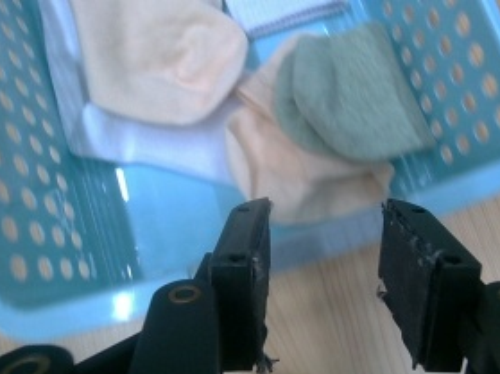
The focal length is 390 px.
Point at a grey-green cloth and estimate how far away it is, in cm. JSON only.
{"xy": [348, 111], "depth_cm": 19.6}
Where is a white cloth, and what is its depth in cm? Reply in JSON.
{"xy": [273, 20], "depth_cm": 22.7}
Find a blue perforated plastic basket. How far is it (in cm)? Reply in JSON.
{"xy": [86, 229], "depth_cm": 20.0}
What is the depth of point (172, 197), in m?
0.213
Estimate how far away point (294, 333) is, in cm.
20.9
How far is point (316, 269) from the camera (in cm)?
21.5
